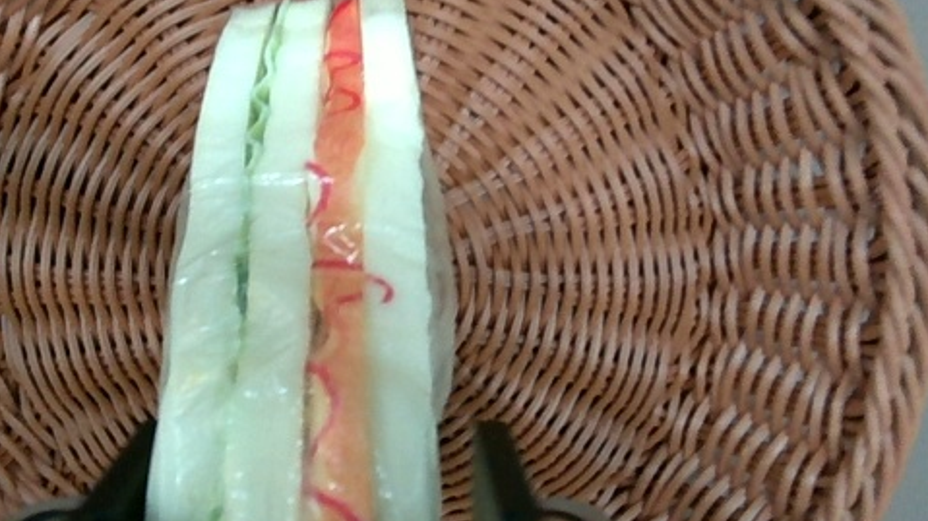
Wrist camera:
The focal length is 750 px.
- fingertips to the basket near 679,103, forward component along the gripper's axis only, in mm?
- About 64 mm, forward only.
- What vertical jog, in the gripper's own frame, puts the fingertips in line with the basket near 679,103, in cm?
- Go 7.4 cm up.
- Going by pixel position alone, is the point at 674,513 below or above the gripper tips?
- In the photo, the point at 674,513 is below the gripper tips.
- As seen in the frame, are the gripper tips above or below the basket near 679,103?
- The gripper tips appear below the basket near 679,103 in the frame.
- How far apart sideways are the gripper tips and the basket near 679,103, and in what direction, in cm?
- Close to 9.7 cm to the right.
